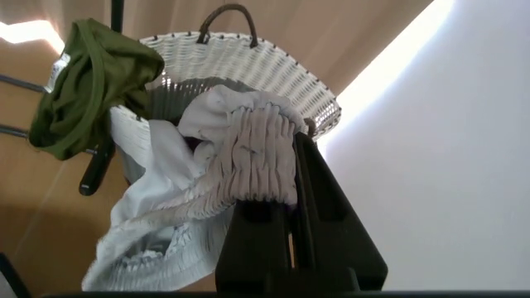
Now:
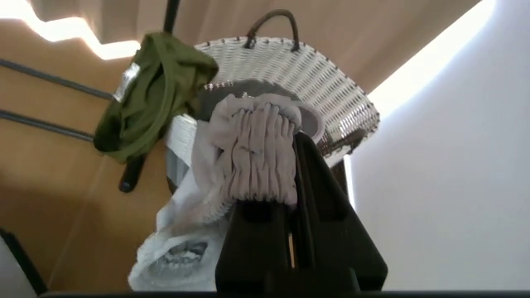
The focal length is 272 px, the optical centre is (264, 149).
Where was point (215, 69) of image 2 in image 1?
[161, 61]
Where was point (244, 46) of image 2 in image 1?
[198, 42]
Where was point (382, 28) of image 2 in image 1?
[348, 26]
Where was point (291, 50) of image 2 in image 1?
[250, 47]
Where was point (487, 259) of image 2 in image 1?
[453, 255]
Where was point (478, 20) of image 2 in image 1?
[439, 16]
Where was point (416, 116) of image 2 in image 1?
[386, 113]
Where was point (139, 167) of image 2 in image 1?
[102, 170]
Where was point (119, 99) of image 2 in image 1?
[50, 91]
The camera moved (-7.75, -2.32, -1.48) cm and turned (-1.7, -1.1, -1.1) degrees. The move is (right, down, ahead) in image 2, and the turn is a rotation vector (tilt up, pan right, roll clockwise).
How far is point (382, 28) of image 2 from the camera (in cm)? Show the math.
In image 1: (348, 26)
Lens distortion: small
Without the rotation = (348, 26) rotated by (1.7, 1.1, 1.1) degrees = (357, 17)
Shift in x = 357 − 382 = -25 px
Pixels from centre = 357 − 264 = 93 px
Depth = (focal length × move right − pixels from centre × move ahead) ÷ shift = (272 × (-7.75) − 93 × (-1.48)) ÷ (-25) = (-2108 − (-137.64)) ÷ (-25) = -1970.36 ÷ (-25) = 78.8 cm
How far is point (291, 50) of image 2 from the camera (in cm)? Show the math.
In image 1: (250, 47)
Lens distortion: small
Without the rotation = (250, 47) rotated by (1.7, 1.1, 1.1) degrees = (257, 38)
Shift in x = 257 − 291 = -34 px
Pixels from centre = 257 − 264 = -7 px
Depth = (focal length × move right − pixels from centre × move ahead) ÷ shift = (272 × (-7.75) − (-7) × (-1.48)) ÷ (-34) = (-2108 − 10.36) ÷ (-34) = -2118.36 ÷ (-34) = 62.3 cm
